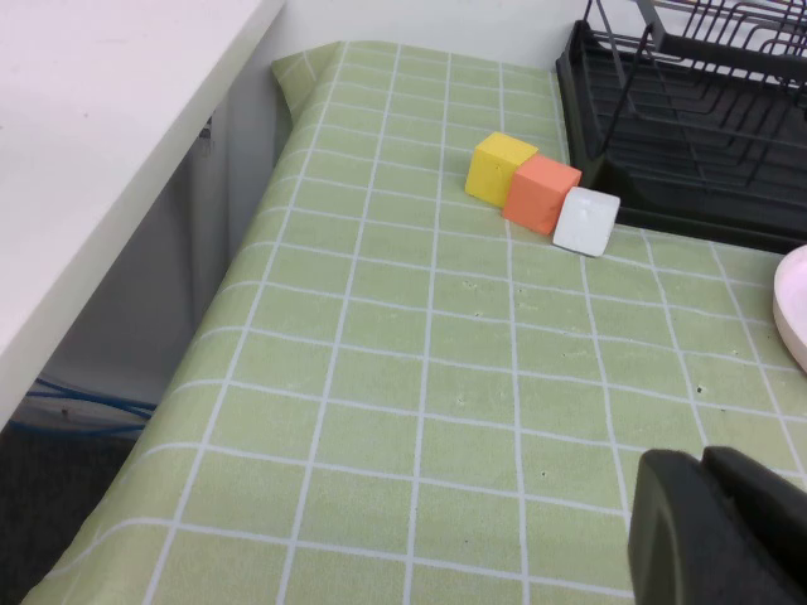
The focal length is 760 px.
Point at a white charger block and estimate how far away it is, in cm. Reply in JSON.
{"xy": [586, 219], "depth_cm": 48.7}
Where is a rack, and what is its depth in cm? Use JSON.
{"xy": [694, 101], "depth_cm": 71.7}
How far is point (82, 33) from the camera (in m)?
0.589
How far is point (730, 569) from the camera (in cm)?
7.9
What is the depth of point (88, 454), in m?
1.128
